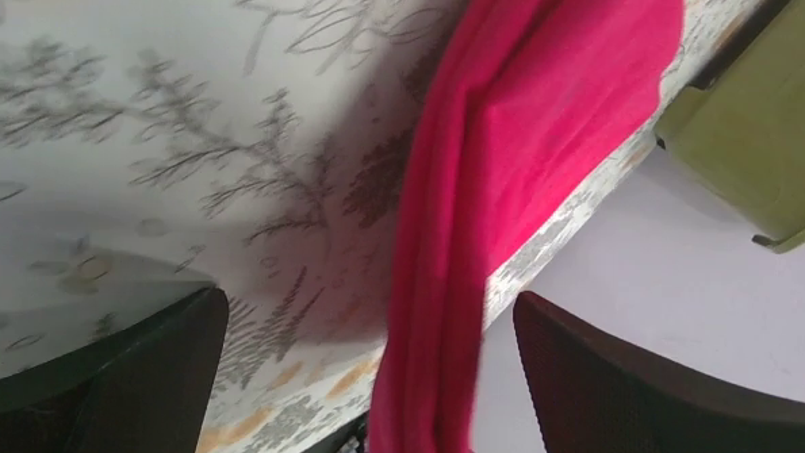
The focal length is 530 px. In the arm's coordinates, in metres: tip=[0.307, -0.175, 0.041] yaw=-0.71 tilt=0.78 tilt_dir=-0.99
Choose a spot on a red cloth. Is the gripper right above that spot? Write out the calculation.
Red cloth: pixel (564, 43)
Spot straight below the gripper: (364, 301)
Error right in the image ≈ 0.066 m
Error up in the image ≈ 0.051 m
Image right, in the arm's axes = (cos(yaw), sin(yaw)) = (cos(-0.71), sin(-0.71)) = (0.758, -0.652)
Image up, in the arm's axes = (-sin(yaw), cos(yaw)) = (0.652, 0.758)
Move = error right * image right + error up * image up = 0.066 * (0.758, -0.652) + 0.051 * (0.652, 0.758) = (0.083, -0.004) m
New position = tip + move = (0.307, -0.175) + (0.083, -0.004) = (0.390, -0.179) m
Length of the move = sqrt(0.083^2 + (-0.004)^2) = 0.083 m
Lined up (within 0.02 m)? 0.083 >= 0.02, so no
